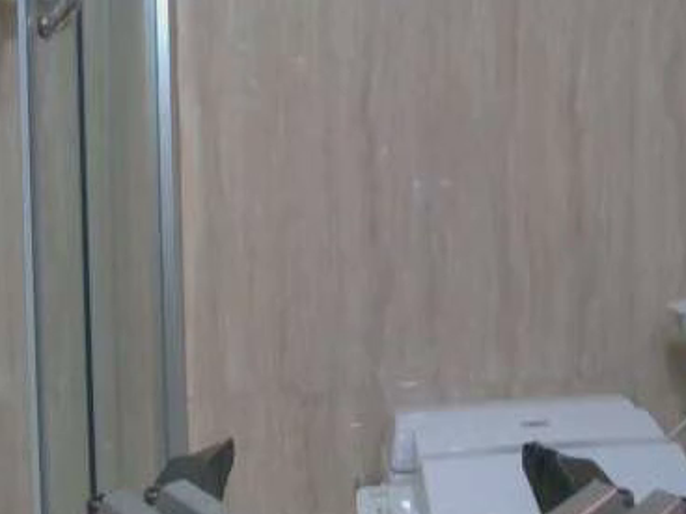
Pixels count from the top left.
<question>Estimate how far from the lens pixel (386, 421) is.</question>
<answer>1.062 m</answer>
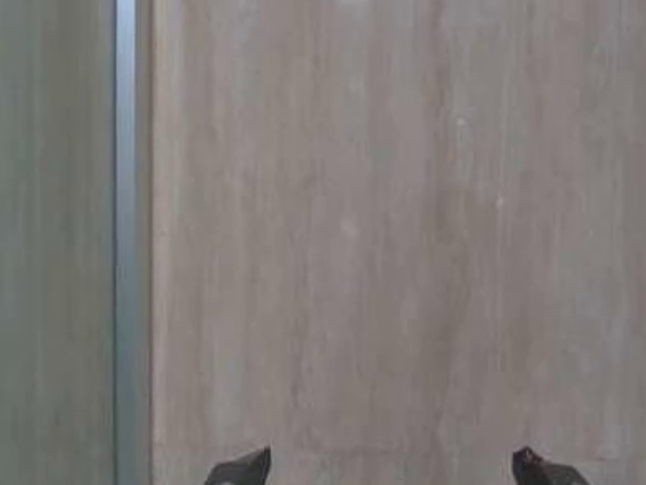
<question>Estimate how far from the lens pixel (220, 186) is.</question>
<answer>0.648 m</answer>
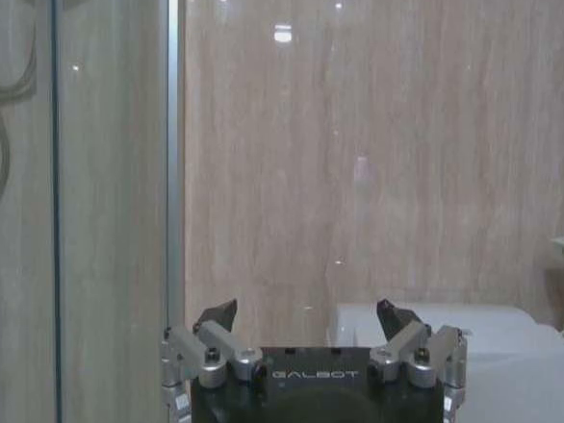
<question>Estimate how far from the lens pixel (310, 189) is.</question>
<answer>0.753 m</answer>
